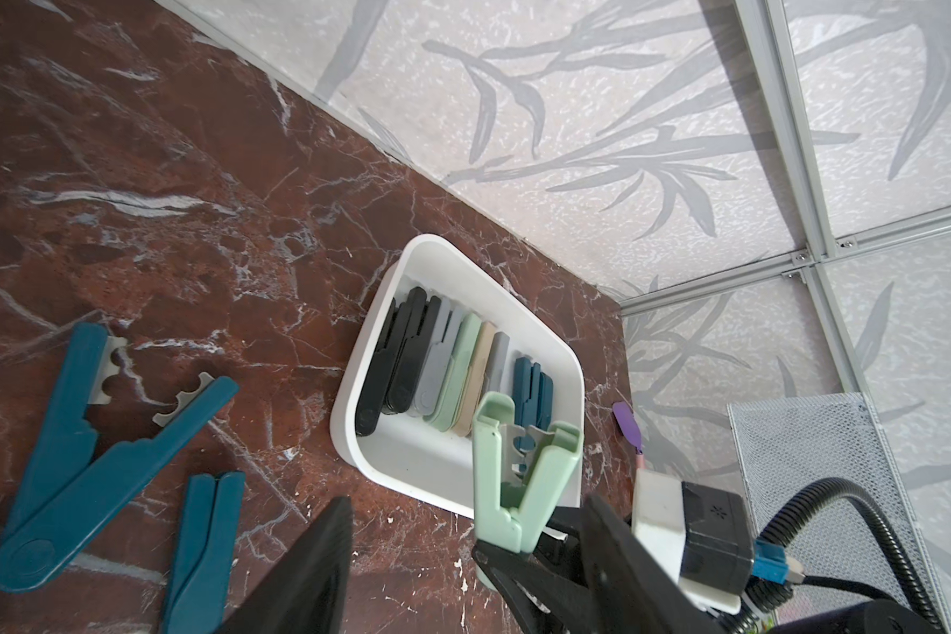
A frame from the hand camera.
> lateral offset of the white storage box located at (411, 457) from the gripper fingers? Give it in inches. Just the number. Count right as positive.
-2.3
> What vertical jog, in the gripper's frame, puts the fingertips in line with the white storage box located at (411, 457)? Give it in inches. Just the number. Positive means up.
-9.1
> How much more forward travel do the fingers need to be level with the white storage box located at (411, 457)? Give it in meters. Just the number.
0.226
